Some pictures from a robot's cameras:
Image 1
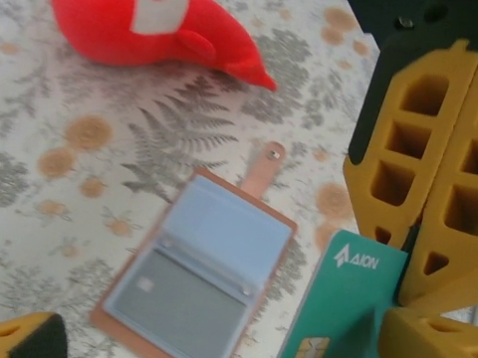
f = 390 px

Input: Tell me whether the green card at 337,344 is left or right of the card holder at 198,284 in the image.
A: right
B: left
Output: A: right
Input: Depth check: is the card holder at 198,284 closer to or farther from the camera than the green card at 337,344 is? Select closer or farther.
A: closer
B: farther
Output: B: farther
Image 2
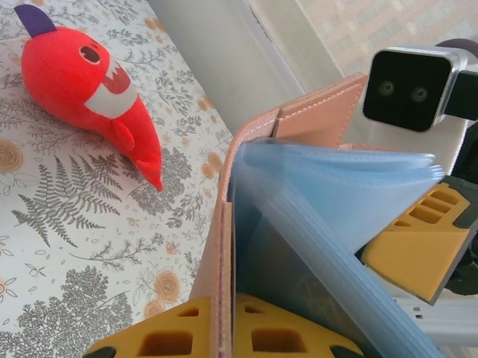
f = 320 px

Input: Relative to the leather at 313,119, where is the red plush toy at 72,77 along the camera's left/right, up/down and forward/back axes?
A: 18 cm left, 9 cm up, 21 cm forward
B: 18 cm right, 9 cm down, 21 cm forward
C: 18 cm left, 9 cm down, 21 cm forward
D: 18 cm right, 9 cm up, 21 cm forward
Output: A: 18 cm left, 9 cm up, 21 cm forward
